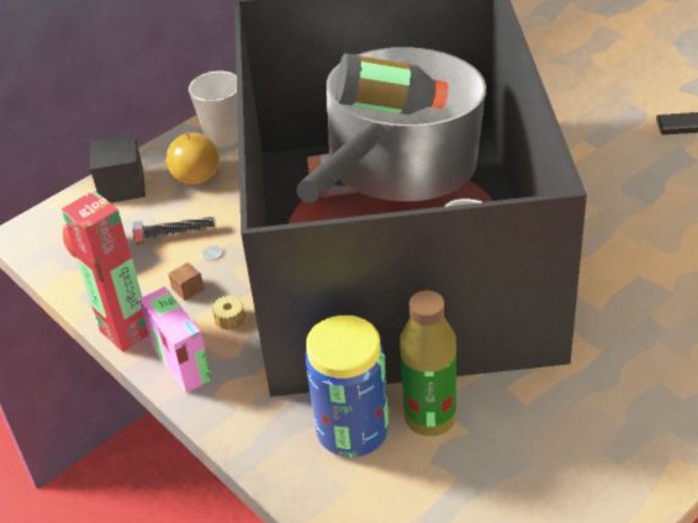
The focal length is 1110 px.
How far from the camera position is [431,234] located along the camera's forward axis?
0.979 metres

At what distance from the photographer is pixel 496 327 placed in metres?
1.069

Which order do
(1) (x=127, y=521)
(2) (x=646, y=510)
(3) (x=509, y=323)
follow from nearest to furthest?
(2) (x=646, y=510), (3) (x=509, y=323), (1) (x=127, y=521)

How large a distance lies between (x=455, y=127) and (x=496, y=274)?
195mm

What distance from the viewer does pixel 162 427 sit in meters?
2.002

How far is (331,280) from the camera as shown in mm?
1006

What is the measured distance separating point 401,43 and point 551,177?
1.046ft

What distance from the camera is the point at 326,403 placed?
99.8cm

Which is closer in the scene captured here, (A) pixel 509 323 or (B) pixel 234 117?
(A) pixel 509 323

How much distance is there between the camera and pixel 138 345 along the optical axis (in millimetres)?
1171

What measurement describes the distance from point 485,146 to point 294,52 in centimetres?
26.5

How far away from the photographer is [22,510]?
1.891 m

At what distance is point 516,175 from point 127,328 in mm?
465

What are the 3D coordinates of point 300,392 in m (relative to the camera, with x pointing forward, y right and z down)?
(1.109, -0.049, 0.131)

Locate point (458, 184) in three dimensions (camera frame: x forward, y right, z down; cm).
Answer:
(119.8, 11.7, -8.3)

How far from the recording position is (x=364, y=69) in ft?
3.739
